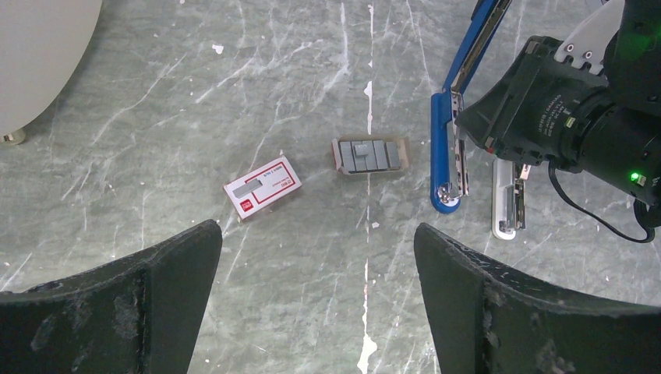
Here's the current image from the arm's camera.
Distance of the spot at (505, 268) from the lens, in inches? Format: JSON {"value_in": 3.7}
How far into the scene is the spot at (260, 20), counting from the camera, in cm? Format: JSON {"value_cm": 39.2}
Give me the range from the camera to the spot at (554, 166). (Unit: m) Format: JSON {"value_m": 0.270}
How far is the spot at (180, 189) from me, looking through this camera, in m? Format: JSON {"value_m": 0.326}
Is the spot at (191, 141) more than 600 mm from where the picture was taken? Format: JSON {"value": false}
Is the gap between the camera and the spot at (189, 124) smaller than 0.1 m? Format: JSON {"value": false}
